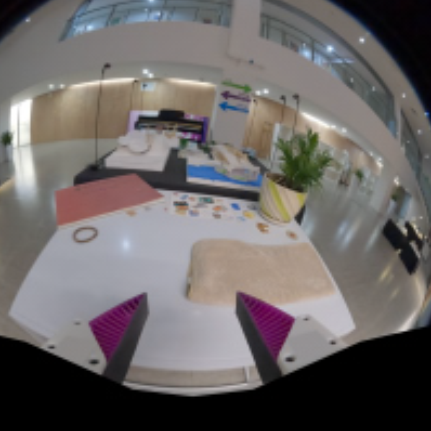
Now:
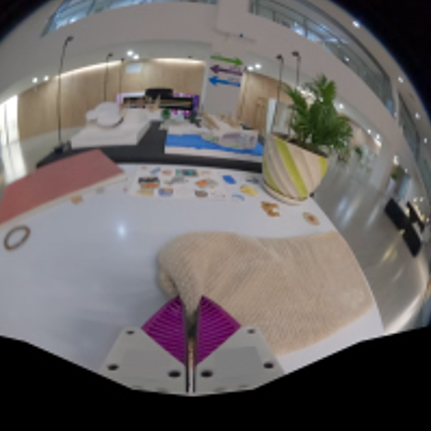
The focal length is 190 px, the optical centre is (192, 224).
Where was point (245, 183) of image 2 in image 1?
[247, 209]
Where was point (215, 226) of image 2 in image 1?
[226, 236]
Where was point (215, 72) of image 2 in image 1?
[225, 98]
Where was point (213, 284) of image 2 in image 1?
[226, 264]
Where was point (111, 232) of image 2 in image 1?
[163, 236]
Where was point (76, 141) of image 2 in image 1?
[110, 162]
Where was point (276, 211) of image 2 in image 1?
[266, 229]
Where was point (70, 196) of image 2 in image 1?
[125, 209]
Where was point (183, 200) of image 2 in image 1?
[205, 219]
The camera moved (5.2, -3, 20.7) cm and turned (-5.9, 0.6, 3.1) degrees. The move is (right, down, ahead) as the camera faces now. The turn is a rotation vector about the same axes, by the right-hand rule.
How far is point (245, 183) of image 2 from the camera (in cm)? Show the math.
In image 1: (247, 209)
Lens distortion: small
With the camera's turn undone = (247, 209) rotated by (5.9, -0.6, -3.1) degrees = (244, 186)
Shift in y = 186 − 183 = 3 px, too small to triangulate
Depth by eye ≈ 49.1 cm
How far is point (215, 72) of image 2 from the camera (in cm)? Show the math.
In image 1: (225, 98)
Lens distortion: too large to triangulate
Depth by eye ≈ 249.3 cm
